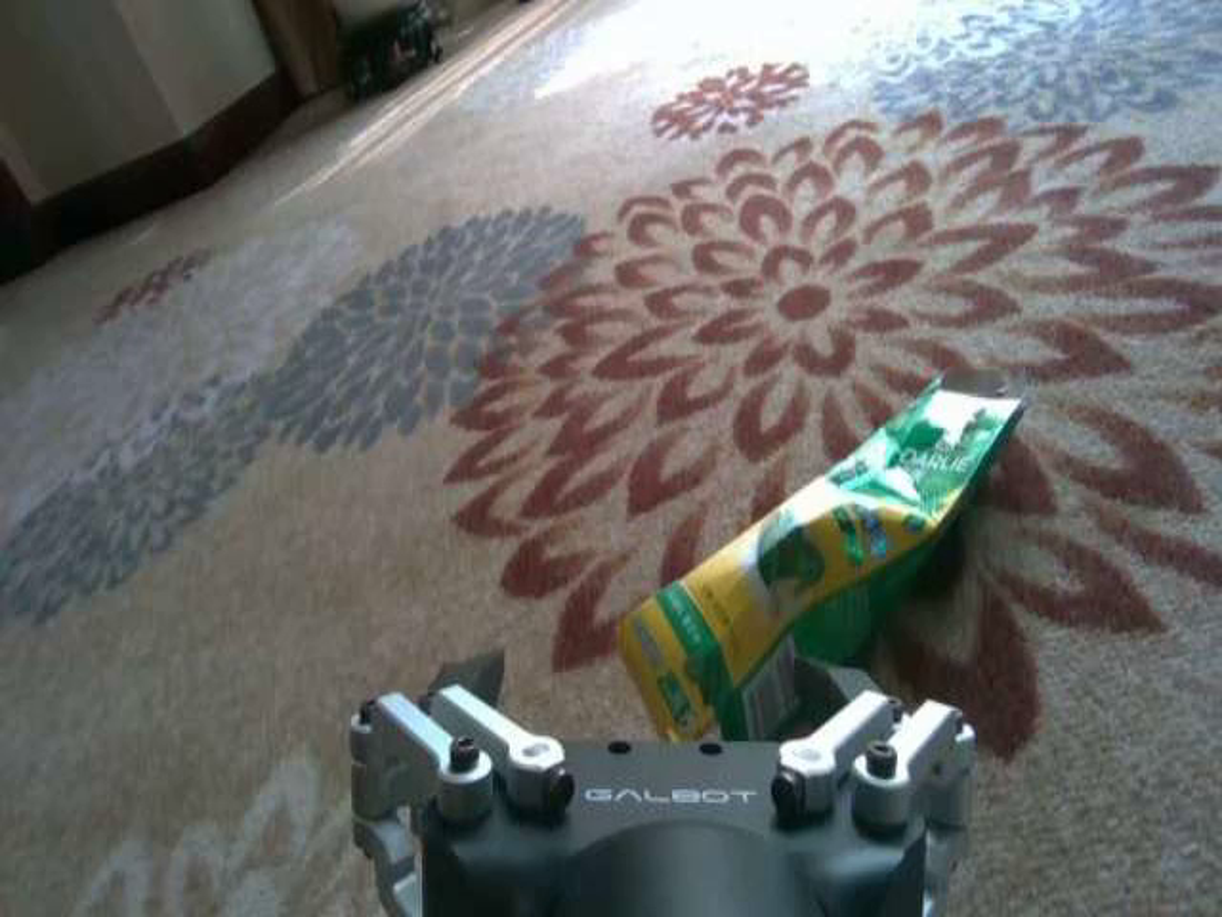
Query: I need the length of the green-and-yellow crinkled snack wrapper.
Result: 19.7 centimeters
